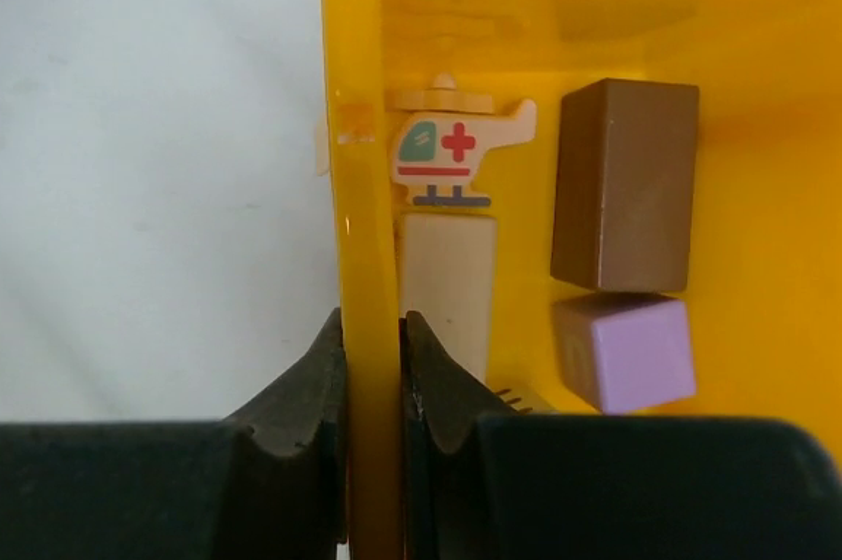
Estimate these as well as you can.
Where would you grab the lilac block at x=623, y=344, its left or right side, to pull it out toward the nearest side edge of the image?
right
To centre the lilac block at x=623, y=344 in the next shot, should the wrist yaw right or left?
right
